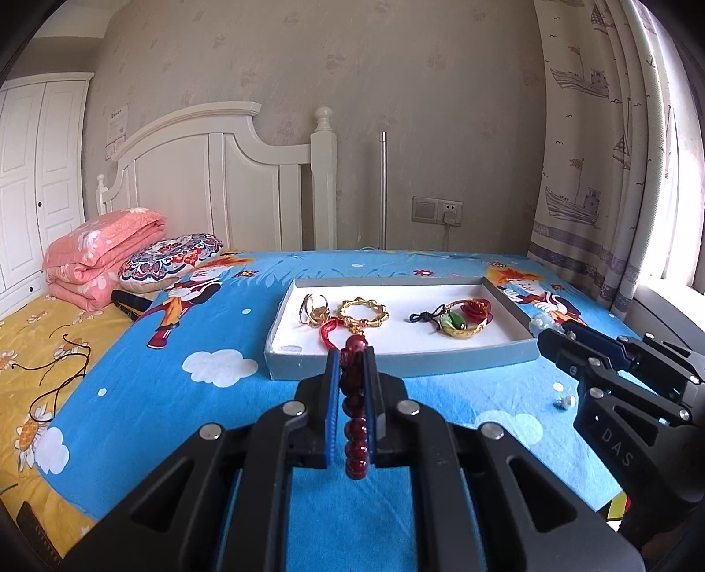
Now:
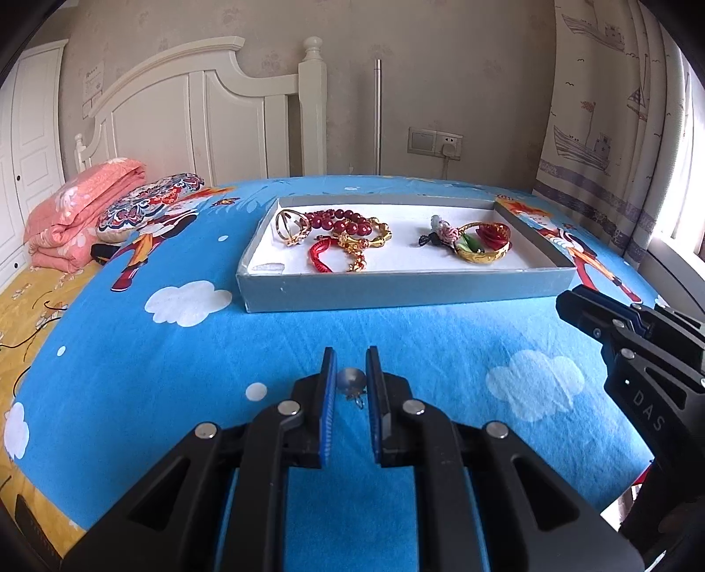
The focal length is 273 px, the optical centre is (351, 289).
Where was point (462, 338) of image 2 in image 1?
[438, 402]
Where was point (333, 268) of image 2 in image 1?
[339, 346]
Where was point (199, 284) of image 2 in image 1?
[229, 353]
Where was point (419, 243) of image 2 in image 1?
[411, 320]
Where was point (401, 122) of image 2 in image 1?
[405, 192]
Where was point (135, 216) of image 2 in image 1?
[158, 271]
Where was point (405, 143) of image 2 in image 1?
[409, 213]
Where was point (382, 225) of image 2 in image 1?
[380, 307]
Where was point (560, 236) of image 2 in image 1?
[545, 300]
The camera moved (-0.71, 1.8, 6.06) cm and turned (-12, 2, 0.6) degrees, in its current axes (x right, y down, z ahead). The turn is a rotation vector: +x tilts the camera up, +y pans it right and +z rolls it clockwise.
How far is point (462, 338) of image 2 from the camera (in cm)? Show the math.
Same point in image 1: (438, 402)
Lens distortion: too large to triangulate
Estimated depth ≈ 17.4 cm
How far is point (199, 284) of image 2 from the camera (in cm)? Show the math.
Same point in image 1: (229, 353)
Lens distortion: too large to triangulate
Estimated depth ≈ 22.0 cm
